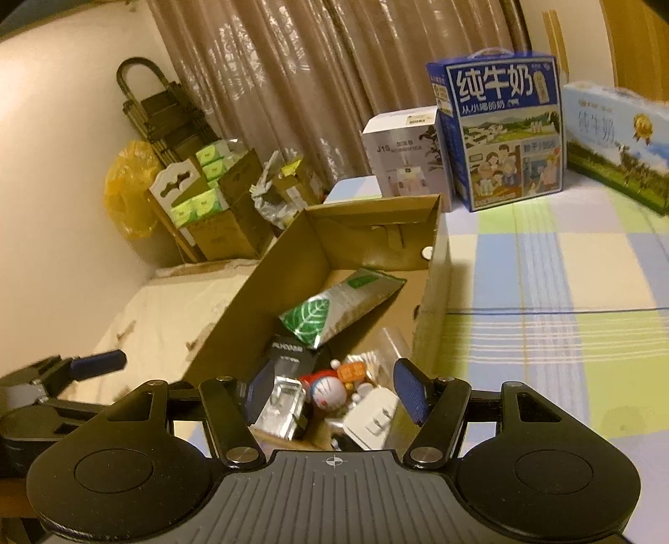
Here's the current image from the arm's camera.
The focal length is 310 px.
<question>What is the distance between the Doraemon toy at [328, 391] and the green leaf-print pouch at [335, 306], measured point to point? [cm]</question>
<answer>They're about 12.0 cm apart.</answer>
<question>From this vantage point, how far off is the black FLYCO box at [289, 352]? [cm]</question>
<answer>About 37.6 cm from the camera.</answer>
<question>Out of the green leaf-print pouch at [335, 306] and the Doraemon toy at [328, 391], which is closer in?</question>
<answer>The Doraemon toy is nearer the lens.</answer>
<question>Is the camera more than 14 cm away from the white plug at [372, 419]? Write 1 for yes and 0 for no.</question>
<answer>1</answer>
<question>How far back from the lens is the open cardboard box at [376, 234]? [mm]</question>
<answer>455 mm or so.</answer>
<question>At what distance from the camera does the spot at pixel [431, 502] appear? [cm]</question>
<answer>I'd say 4.3 cm.</answer>
